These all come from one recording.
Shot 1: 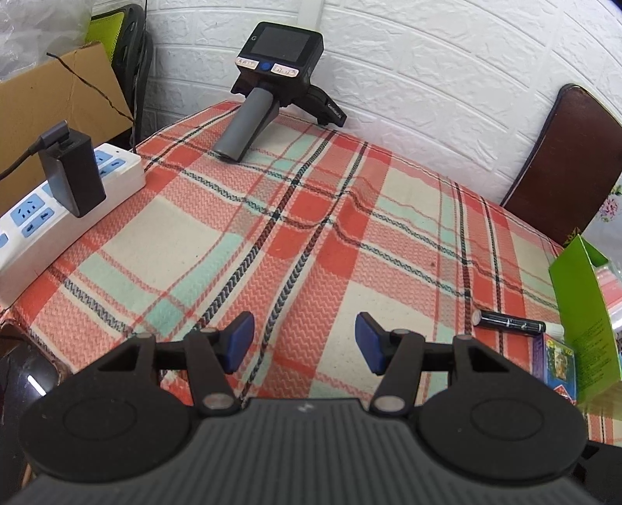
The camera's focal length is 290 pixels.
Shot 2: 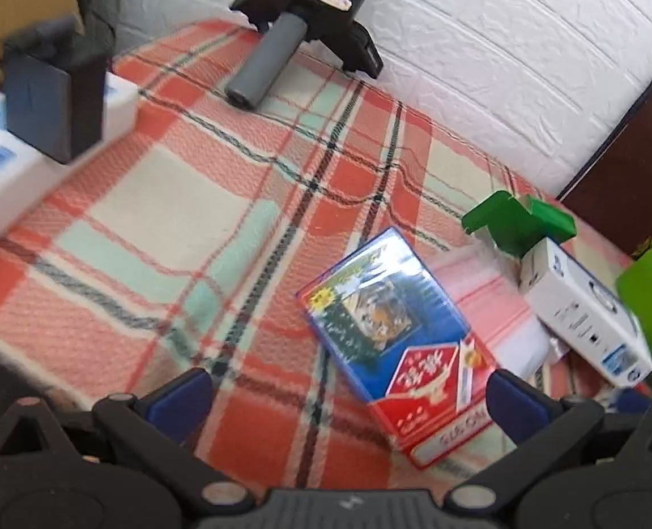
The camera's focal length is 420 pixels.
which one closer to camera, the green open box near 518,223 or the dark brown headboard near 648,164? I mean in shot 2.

The green open box.

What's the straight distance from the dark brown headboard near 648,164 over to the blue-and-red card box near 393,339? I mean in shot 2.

18.7 inches.

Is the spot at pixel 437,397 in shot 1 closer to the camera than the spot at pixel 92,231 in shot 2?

Yes.

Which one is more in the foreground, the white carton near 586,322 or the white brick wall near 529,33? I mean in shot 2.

The white carton.

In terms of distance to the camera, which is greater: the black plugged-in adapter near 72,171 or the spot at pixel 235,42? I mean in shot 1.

The spot at pixel 235,42.

